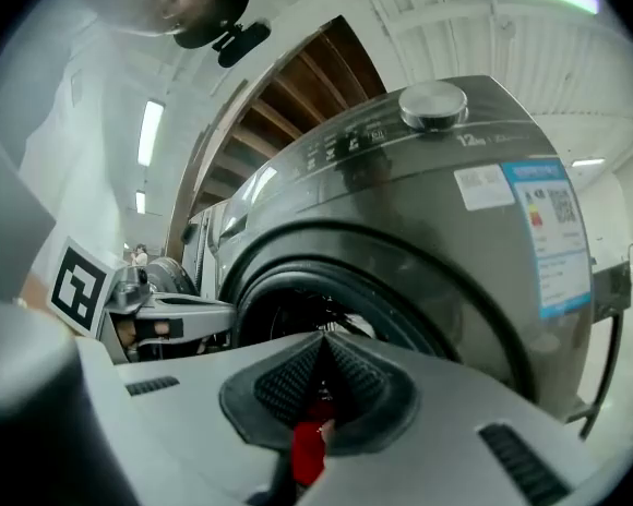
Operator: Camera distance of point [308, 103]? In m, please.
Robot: About 1.155 m
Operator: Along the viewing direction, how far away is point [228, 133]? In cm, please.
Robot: About 103.1 cm
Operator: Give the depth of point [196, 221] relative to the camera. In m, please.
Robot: About 0.784 m
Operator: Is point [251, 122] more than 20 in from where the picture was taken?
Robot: Yes
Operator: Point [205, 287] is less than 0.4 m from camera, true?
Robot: No
